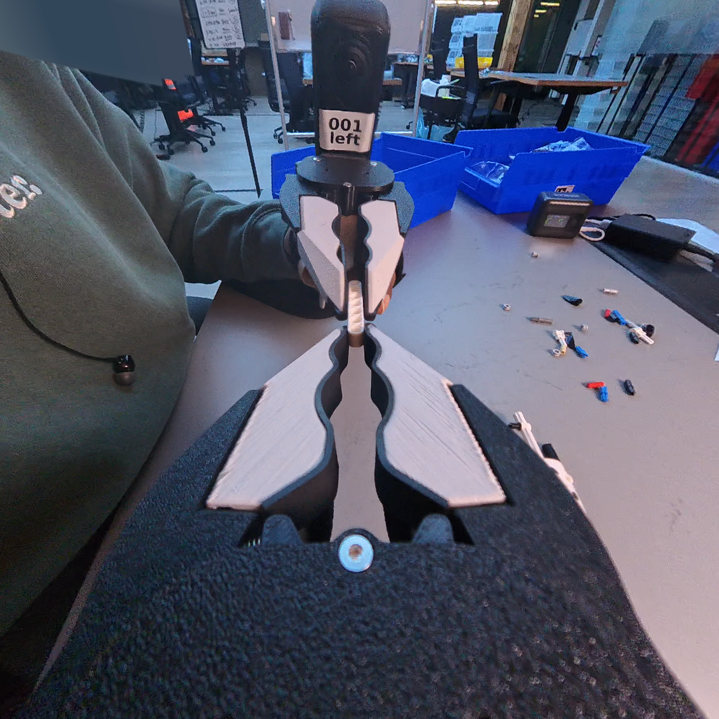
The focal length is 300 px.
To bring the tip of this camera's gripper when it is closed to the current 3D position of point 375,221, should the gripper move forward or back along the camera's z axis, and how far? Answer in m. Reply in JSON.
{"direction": "forward", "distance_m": 0.043}

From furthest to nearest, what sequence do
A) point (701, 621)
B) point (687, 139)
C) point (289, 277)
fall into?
point (687, 139)
point (289, 277)
point (701, 621)

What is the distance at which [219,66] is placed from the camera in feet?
14.217

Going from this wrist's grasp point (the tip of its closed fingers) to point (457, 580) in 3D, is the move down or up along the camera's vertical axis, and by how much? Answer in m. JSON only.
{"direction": "down", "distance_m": 0.050}

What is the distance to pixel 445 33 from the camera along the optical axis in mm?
4409

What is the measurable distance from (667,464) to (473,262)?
0.323 meters

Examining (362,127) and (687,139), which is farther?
(687,139)

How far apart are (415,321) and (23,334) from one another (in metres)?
0.312

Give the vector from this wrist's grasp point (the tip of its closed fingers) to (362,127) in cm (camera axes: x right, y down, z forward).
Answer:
(0.2, -15.4, 6.6)

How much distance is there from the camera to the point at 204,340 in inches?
12.80

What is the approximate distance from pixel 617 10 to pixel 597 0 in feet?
2.884

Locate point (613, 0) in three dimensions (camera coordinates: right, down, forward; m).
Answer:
(3.537, -4.992, 4.200)

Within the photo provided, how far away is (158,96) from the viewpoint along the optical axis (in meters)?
3.458

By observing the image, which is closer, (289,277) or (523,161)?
(289,277)

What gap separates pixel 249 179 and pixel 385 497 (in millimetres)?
3637

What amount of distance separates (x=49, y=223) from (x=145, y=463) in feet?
0.559

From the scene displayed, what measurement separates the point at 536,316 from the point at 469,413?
334 millimetres

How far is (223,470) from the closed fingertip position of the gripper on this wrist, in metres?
0.097

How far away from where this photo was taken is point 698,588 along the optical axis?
0.176 meters

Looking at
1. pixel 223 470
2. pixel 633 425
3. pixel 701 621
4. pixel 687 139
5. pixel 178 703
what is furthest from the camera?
pixel 687 139

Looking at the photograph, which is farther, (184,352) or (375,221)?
(184,352)

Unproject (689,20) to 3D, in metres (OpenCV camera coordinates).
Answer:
(3.635, -3.743, 3.326)

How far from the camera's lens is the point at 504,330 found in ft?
1.120

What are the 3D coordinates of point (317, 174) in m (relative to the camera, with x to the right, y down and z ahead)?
(-0.030, -0.134, 0.218)

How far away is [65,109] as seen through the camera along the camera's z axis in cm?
22.7

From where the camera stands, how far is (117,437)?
19.9 centimetres

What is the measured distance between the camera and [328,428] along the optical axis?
8.1cm
